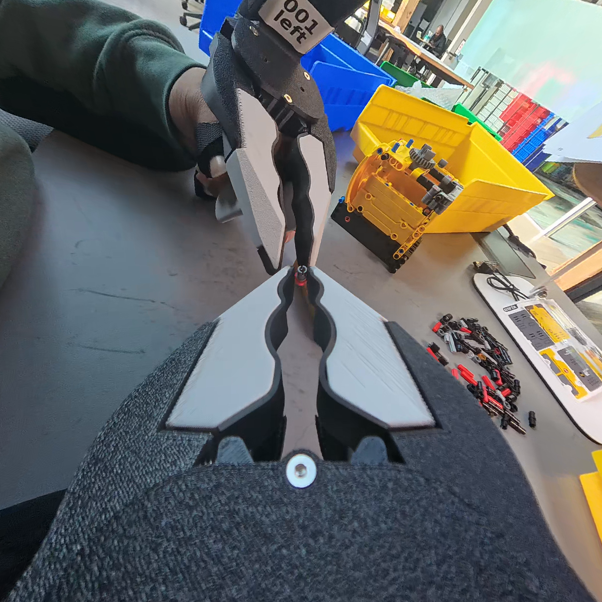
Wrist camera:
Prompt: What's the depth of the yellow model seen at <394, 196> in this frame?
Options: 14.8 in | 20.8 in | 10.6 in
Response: 10.6 in

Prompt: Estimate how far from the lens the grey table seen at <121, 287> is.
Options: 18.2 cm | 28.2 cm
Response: 18.2 cm

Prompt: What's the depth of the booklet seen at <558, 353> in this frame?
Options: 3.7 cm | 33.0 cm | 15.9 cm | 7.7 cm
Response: 33.0 cm

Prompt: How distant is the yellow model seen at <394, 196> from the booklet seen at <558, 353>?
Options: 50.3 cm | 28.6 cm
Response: 28.6 cm

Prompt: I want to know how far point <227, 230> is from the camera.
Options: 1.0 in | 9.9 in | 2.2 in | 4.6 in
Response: 9.9 in

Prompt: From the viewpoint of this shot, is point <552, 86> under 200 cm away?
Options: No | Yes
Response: No

